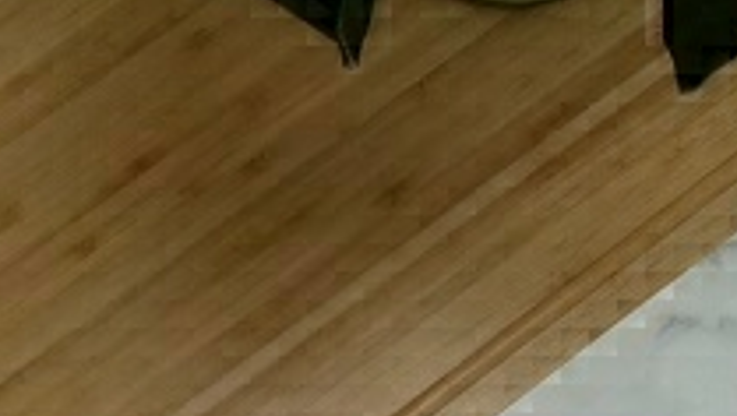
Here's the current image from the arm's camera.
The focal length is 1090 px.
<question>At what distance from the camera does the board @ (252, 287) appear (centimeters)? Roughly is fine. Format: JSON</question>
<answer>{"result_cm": 44}</answer>
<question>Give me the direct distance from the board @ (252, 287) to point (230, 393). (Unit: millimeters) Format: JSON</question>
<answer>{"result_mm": 43}</answer>
